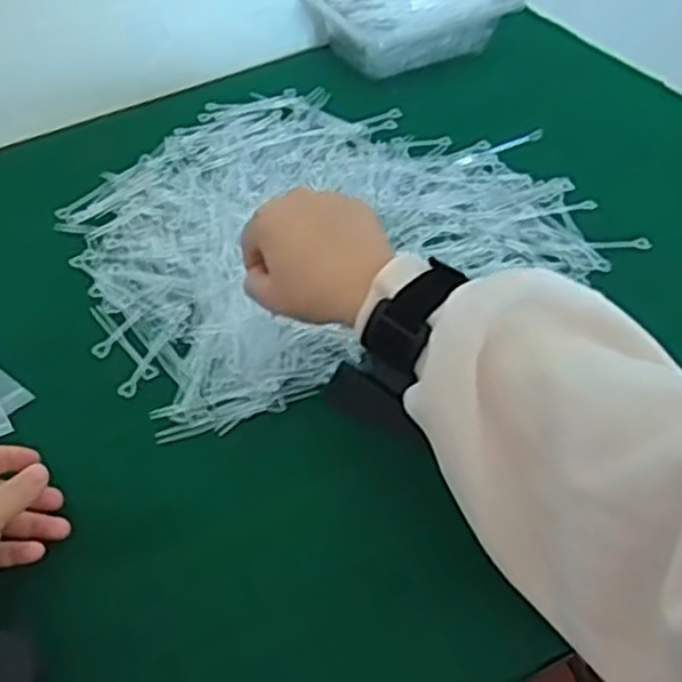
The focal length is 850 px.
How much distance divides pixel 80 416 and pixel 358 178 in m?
0.305

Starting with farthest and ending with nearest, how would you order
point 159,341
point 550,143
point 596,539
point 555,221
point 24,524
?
1. point 550,143
2. point 555,221
3. point 159,341
4. point 24,524
5. point 596,539

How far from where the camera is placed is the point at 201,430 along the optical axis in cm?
54.1

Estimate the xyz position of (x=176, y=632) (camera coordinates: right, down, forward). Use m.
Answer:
(-0.098, 0.174, 0.494)

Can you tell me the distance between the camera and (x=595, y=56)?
2.828 feet

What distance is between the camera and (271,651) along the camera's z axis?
50.5 centimetres

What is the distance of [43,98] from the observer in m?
0.769

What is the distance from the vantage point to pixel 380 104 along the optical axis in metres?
0.807

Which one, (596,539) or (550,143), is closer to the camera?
(596,539)

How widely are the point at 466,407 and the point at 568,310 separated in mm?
71

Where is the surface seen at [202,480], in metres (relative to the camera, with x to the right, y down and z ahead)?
(-0.087, 0.088, 0.525)

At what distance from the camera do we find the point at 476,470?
0.442 meters

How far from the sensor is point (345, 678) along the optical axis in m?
0.506

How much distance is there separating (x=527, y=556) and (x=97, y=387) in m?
0.296

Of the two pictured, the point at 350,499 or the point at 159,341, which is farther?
the point at 159,341

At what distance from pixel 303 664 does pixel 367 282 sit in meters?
0.231

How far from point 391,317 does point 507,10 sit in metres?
0.491

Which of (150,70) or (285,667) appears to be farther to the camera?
(150,70)

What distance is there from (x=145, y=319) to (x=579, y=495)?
1.076 ft

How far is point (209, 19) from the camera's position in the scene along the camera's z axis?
2.650ft

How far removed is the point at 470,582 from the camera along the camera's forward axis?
51.2 centimetres

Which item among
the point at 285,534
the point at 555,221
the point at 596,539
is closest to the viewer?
the point at 596,539

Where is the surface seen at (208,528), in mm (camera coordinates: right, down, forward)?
(-82, 116, 517)
